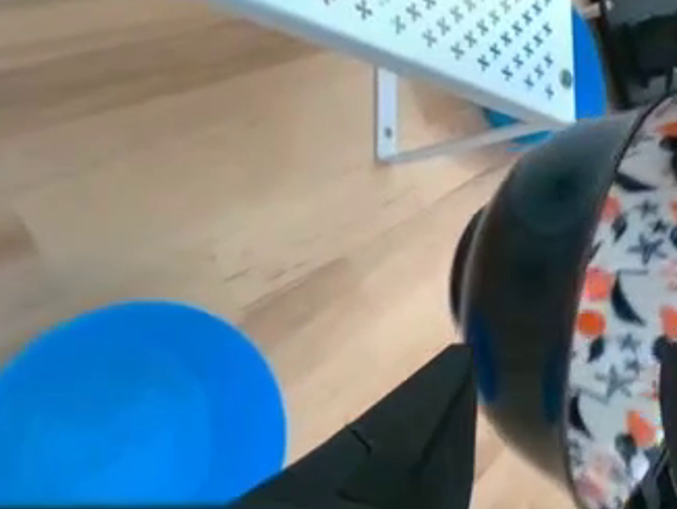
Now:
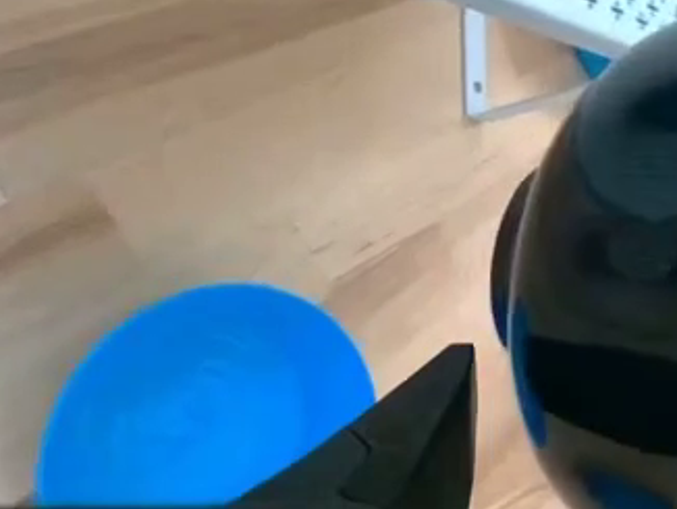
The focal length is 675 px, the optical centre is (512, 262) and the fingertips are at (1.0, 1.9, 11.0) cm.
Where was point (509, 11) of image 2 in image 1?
[416, 72]
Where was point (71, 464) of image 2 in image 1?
out of view
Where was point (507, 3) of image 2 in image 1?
[413, 65]
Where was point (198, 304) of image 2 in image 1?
[115, 321]
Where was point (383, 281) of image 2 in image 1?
[294, 308]
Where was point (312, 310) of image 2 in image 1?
[226, 328]
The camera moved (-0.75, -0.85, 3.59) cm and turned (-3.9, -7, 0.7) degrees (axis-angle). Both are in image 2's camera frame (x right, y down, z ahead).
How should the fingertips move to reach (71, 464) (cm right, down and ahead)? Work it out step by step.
Match in image 1: out of view, so can't triangulate
Depth by eye ~ 22.8 cm
Right of the camera ~ -15.1 cm
Down from the camera ~ 6.9 cm
From the fingertips = (right, down, depth) - fingertips = (-15.1, 6.9, 22.8) - (1.0, 1.9, 11.0) = (-16.1, 5.0, 11.8) cm
If I closed now, would that point be between the fingertips? no
